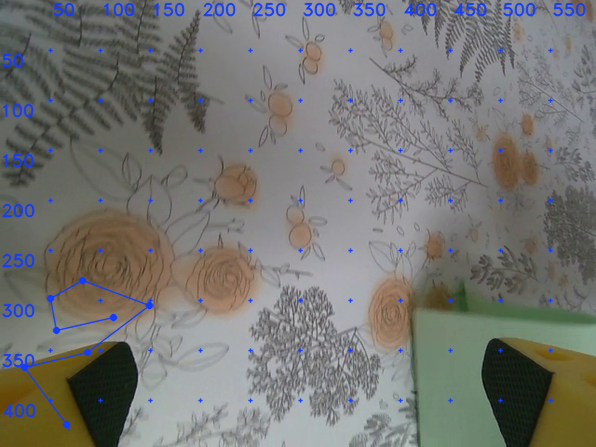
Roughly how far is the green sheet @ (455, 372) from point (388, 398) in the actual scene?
0.039 m
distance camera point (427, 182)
0.230 m
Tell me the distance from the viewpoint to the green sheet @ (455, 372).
0.191 m
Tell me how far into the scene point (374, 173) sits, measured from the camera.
0.202 m
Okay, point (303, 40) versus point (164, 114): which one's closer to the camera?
point (164, 114)
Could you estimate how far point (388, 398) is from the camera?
0.201 m
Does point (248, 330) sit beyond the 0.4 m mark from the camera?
nope
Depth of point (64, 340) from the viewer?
0.116 m
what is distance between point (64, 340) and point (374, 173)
0.160 m
